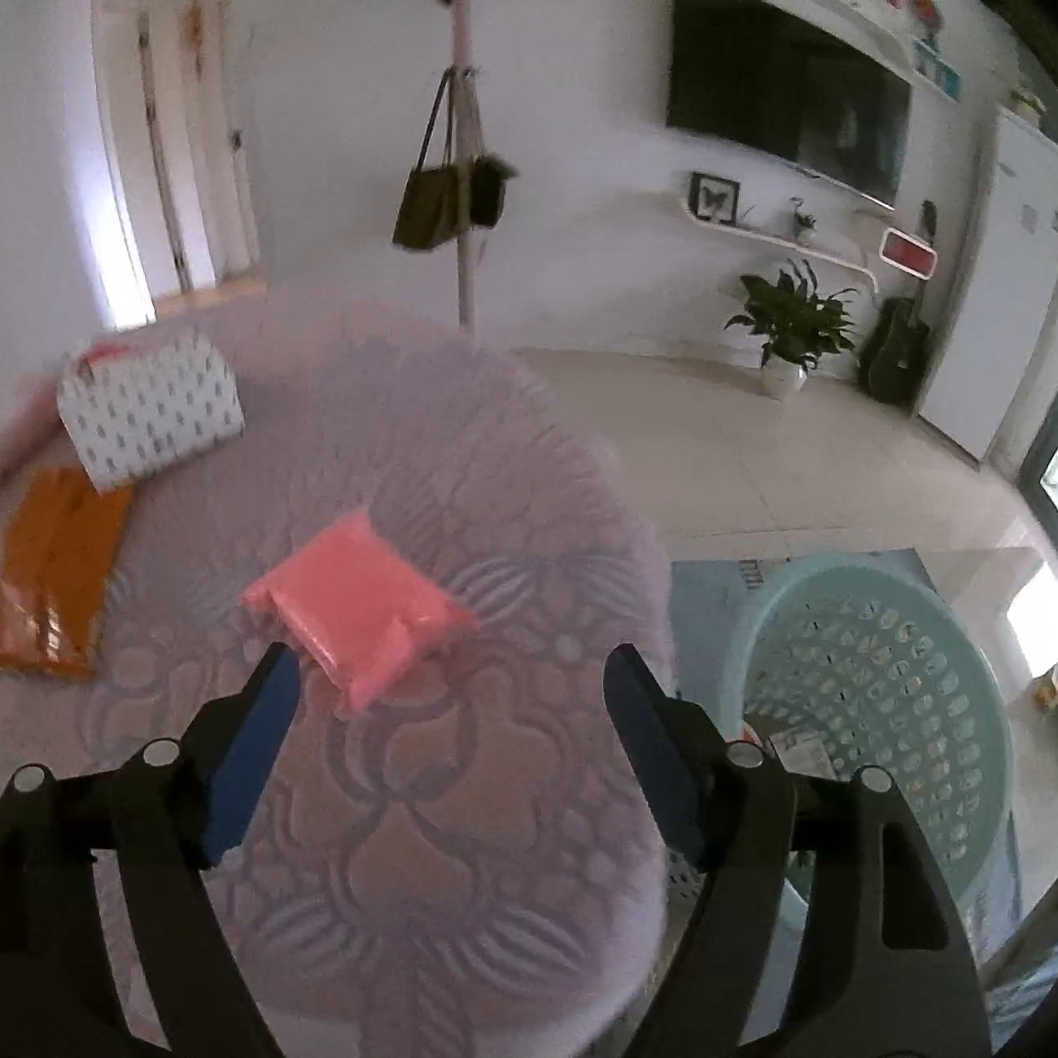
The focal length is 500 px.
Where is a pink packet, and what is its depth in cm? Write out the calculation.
Position in the image: (360, 618)
Opposite edges: (307, 658), (407, 561)
Apparent size = √((407 − 307)² + (658 − 561)²) = 139 px
Real size ≈ 4.2 cm
Distance = focal length × real size ÷ apparent size = 500 × 4.2 ÷ 139 = 15.1 cm
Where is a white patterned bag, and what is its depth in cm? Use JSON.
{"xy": [148, 411], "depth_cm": 19.5}
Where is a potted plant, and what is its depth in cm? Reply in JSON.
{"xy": [787, 325], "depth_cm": 137.5}
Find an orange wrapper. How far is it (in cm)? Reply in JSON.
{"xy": [50, 570], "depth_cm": 16.1}
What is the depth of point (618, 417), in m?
1.47
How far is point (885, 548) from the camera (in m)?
1.10
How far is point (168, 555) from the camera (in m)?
0.18
